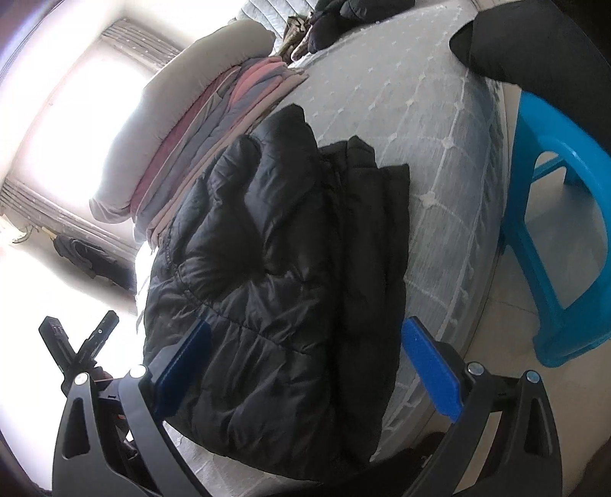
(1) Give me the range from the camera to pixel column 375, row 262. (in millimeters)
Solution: About 155mm
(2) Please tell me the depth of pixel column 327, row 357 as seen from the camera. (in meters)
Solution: About 0.125m
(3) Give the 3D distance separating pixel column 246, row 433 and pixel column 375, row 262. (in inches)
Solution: About 5.3in
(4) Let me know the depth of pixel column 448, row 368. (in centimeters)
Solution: About 6.5cm
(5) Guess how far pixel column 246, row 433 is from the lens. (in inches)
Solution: About 3.9in
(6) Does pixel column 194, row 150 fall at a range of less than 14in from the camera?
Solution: Nope
